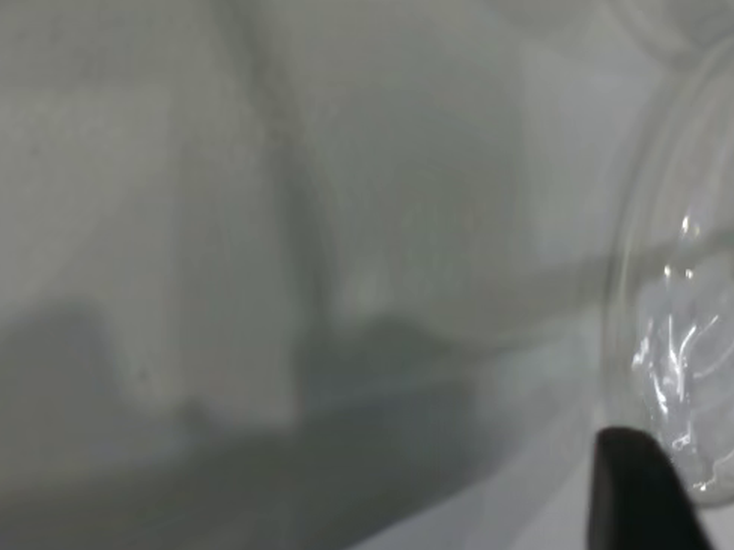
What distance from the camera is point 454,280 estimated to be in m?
0.126

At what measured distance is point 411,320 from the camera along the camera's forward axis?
0.400 feet

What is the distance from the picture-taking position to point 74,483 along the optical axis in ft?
0.301

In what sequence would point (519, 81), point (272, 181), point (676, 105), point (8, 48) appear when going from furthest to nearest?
point (676, 105) → point (519, 81) → point (272, 181) → point (8, 48)

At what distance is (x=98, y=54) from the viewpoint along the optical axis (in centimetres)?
8.5

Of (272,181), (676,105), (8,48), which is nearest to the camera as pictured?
(8,48)

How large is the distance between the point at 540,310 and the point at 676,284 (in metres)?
0.034

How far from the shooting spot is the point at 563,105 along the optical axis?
5.34 inches

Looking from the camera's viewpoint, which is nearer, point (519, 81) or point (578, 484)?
point (578, 484)

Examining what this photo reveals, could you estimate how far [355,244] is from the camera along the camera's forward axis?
0.112m

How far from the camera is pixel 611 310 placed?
5.94 inches

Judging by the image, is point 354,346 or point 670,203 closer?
point 354,346

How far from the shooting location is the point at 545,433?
0.150 m

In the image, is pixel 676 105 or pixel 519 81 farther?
pixel 676 105

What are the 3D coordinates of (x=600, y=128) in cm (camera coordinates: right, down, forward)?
(3.6, -2.3, 14.2)

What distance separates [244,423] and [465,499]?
4.8cm

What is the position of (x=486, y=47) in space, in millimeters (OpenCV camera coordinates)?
(16, -30, 123)

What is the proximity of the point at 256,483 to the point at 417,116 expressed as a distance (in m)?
0.049

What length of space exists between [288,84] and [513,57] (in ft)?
0.131

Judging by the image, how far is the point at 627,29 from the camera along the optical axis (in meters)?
0.145

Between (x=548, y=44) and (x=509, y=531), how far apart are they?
7.7cm

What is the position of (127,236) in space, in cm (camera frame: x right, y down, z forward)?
(-2.3, -0.4, 9.1)

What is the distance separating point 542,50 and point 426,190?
0.030 meters
